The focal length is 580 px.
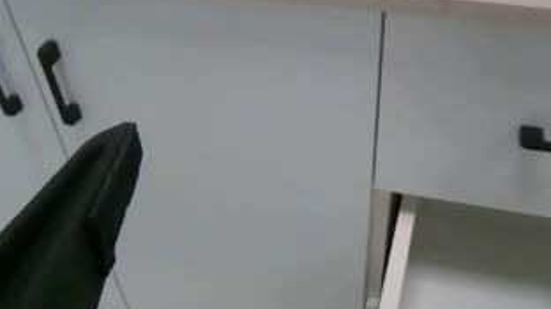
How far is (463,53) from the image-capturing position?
0.502 m

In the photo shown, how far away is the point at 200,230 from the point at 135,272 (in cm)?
16.6

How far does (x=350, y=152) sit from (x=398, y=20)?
159 millimetres

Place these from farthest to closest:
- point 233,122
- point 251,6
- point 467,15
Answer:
1. point 233,122
2. point 251,6
3. point 467,15

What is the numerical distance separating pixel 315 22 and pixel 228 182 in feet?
0.789

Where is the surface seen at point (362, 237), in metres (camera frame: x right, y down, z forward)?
(0.104, 0.099, 0.680)

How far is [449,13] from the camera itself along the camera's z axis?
46.5 centimetres

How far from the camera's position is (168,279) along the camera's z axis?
2.771 feet

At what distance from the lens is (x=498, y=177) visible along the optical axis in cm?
57.2

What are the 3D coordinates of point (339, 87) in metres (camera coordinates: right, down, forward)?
(0.063, -0.064, 0.560)

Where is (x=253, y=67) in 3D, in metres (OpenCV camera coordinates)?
(-0.021, -0.084, 0.576)

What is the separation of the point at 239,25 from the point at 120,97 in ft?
0.583

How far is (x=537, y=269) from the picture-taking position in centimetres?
74.2

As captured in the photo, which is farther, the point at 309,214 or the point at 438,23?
the point at 309,214

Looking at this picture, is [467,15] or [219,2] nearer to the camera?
[467,15]

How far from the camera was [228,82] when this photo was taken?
23.45 inches

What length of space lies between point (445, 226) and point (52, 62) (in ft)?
1.774

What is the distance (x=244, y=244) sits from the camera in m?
0.749

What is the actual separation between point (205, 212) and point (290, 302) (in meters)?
0.184

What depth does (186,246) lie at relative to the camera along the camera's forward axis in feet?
2.575

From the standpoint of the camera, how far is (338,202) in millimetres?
656

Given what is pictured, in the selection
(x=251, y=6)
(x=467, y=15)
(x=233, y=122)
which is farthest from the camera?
(x=233, y=122)
